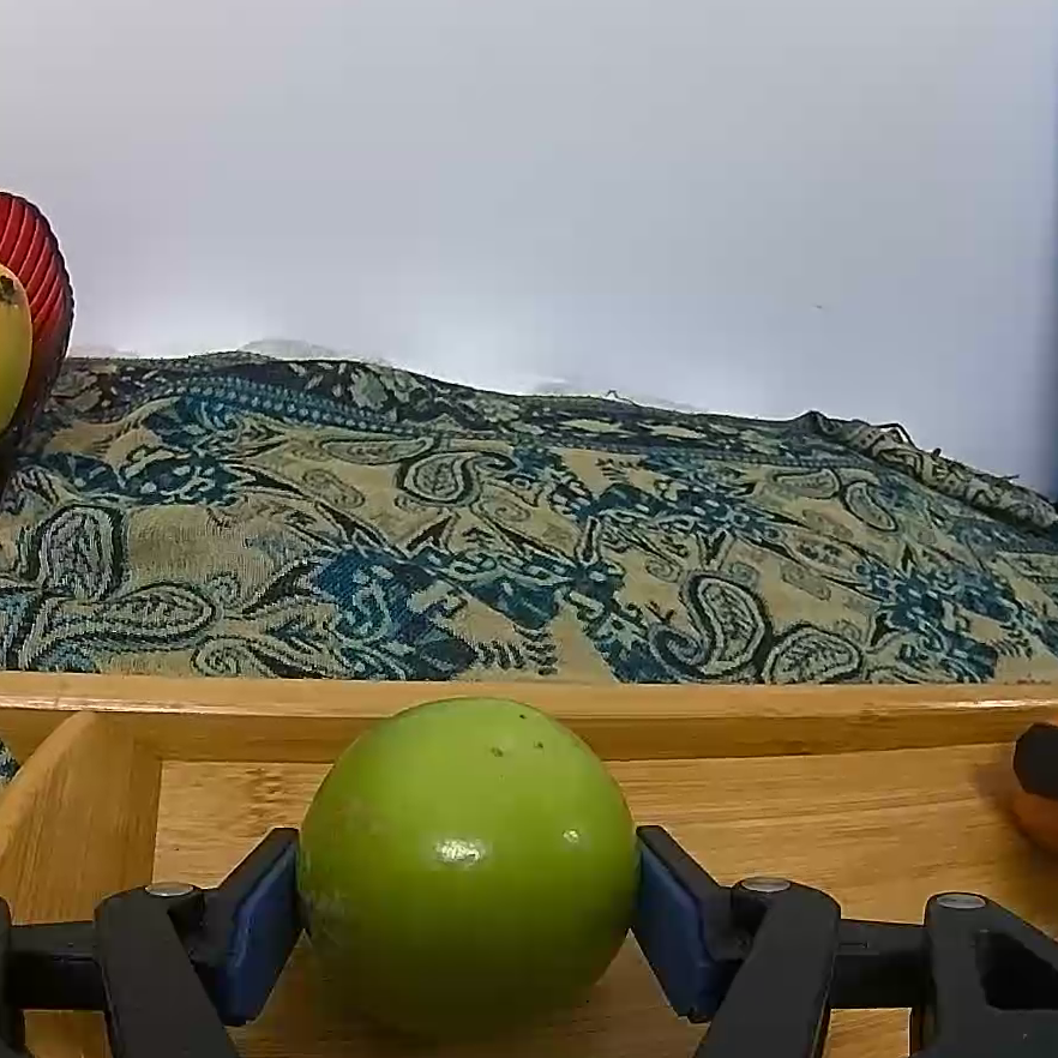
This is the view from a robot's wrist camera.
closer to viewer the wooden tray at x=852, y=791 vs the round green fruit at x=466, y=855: the round green fruit
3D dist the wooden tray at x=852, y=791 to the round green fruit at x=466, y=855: 15 cm
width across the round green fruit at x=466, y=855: 5 cm
